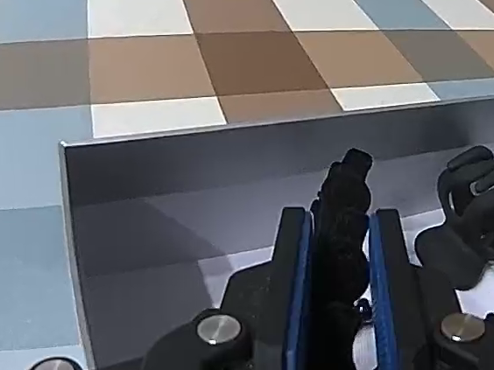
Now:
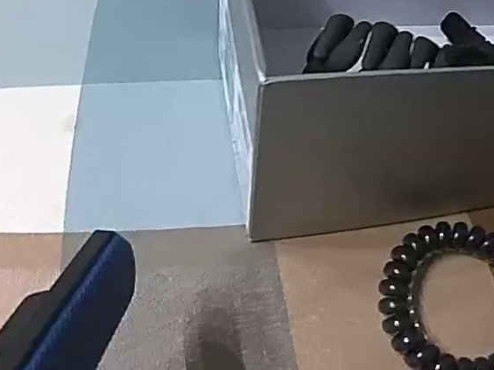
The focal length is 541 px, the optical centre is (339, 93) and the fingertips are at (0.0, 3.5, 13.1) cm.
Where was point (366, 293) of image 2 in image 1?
out of view
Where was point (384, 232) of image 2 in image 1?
out of view
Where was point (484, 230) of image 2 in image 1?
out of view
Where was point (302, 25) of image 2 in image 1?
[173, 259]
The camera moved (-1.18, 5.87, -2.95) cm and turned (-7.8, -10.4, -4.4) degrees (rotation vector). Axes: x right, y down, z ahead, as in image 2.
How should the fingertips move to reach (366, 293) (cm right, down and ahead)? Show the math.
Match in image 1: out of view, so can't triangulate
Depth ≈ 14.7 cm
Right of the camera ≈ 0.8 cm
Down from the camera ≈ 5.7 cm
From the fingertips = (right, down, depth) - fingertips = (0.8, 5.7, 14.7) - (0.0, 3.5, 13.1) = (0.8, 2.2, 1.6) cm
Between the fingers? no
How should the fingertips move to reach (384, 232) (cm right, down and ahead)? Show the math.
Match in image 1: out of view, so can't triangulate
Depth ≈ 16.3 cm
Right of the camera = (x - centre x) · depth / focal length = (384 - 339) · 16.3 / 541 = 1.4 cm
Down from the camera = (y - centre y) · depth / focal length = (232 - 93) · 16.3 / 541 = 4.2 cm
From the fingertips = (right, down, depth) - fingertips = (1.4, 4.2, 16.3) - (0.0, 3.5, 13.1) = (1.4, 0.7, 3.2) cm
Between the fingers? no
